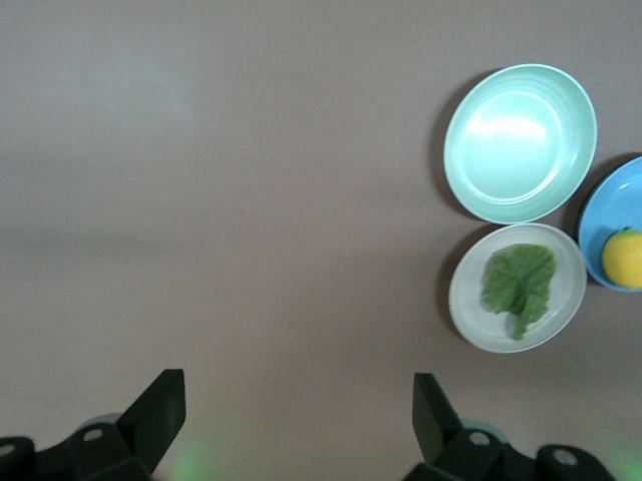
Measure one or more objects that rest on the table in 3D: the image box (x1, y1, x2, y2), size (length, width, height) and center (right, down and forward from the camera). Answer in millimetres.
- mint green plate: [444, 64, 597, 224]; [193, 191, 23]; [255, -121, 503] mm
- white plate: [449, 223, 587, 353]; [196, 187, 20]; [282, 72, 559] mm

